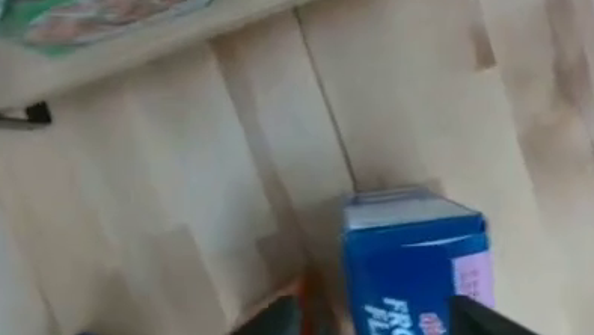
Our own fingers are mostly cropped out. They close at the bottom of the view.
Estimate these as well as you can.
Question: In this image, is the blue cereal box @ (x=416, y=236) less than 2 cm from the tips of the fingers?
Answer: no

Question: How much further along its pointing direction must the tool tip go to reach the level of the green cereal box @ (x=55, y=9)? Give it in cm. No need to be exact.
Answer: Around 7 cm to go.

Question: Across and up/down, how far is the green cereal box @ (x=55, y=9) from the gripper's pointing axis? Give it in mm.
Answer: Go 101 mm to the left and 69 mm up.

